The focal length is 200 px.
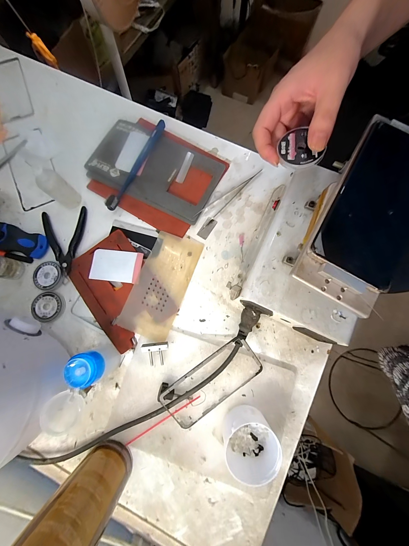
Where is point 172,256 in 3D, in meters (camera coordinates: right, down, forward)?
(-0.054, -0.027, 0.343)

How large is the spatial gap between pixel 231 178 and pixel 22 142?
0.394 metres

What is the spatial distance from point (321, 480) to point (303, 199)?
3.592 ft

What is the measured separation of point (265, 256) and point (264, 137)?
133 mm

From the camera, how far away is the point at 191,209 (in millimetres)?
348

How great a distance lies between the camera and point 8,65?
41.2cm

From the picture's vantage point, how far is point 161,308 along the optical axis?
31.8cm

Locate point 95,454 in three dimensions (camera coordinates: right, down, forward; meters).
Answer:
(-0.136, 0.226, 0.255)

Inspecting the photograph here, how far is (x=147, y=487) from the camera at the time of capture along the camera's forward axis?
0.278 meters

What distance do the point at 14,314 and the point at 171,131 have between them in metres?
0.406

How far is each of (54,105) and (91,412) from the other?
544 millimetres

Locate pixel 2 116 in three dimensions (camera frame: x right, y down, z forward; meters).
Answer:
(-0.386, -0.299, 0.391)

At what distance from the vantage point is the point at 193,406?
29.1cm

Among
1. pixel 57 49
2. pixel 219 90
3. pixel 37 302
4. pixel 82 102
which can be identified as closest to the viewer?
pixel 37 302

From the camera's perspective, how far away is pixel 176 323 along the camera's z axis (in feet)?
1.055

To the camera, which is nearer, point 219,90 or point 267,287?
point 267,287

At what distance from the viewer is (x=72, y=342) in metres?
0.320

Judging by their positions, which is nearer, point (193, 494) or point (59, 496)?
point (59, 496)

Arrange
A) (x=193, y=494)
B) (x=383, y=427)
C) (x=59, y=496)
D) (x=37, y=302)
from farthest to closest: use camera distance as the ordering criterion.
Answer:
1. (x=383, y=427)
2. (x=37, y=302)
3. (x=193, y=494)
4. (x=59, y=496)

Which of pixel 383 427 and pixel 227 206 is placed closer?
pixel 227 206

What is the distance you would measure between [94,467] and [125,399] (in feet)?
0.242

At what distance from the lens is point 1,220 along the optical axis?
34.9cm

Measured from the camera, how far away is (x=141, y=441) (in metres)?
0.283
